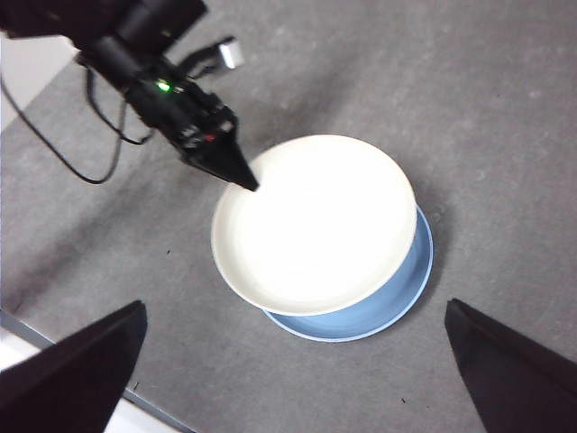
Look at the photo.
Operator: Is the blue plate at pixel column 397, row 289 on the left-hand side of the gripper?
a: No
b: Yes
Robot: a
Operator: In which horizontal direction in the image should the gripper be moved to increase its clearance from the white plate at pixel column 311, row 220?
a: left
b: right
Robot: a
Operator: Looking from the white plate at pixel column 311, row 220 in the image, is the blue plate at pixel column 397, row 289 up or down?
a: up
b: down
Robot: b
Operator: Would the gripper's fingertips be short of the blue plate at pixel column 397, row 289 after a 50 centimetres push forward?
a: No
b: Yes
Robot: a
